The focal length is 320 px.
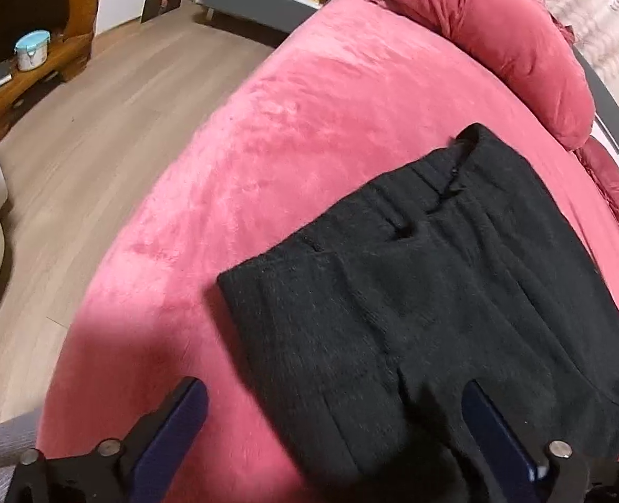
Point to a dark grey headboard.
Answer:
[611, 114]

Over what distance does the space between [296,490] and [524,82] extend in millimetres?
1056

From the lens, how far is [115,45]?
3.006ft

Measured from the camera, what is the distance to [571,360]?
18.7cm

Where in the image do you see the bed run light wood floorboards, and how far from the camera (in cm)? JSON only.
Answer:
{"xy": [91, 166], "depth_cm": 65.2}

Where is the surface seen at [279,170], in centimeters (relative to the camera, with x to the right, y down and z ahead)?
(-1.8, -4.9, 19.2)

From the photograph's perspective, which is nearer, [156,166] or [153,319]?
[153,319]

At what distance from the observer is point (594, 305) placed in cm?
25.3

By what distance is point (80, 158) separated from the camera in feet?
2.13

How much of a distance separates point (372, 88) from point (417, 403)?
294mm

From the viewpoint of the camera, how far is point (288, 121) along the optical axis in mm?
220

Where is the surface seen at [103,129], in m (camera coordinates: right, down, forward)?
(-0.573, -0.351, 0.719)

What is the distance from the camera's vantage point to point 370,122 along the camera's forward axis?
25.7cm

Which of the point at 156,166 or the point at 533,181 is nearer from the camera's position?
the point at 533,181

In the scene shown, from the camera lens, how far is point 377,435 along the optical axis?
116 millimetres

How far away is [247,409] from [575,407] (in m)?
0.24

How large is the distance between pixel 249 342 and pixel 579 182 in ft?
3.03

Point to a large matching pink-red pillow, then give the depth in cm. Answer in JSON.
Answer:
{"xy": [491, 30], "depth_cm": 62.4}

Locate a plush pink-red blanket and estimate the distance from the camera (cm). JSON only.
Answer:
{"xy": [338, 140], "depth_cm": 22.7}

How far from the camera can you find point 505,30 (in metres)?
0.61

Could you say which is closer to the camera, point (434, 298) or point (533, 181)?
point (434, 298)
